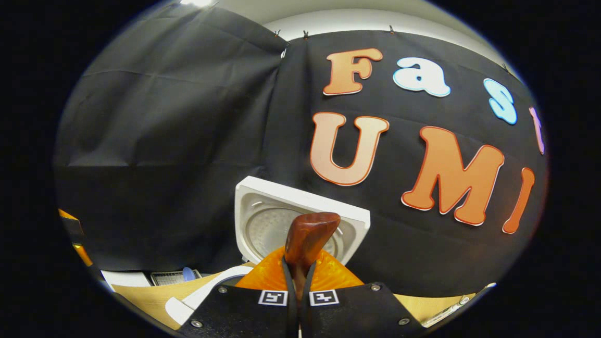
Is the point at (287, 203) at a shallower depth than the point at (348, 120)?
Yep.

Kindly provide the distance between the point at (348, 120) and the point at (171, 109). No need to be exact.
Around 72 cm.

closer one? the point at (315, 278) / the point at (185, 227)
The point at (315, 278).

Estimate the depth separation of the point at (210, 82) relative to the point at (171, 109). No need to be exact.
Around 11 cm.

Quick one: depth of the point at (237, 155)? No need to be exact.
Around 83 cm.

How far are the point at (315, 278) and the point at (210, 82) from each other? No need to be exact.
Around 86 cm.

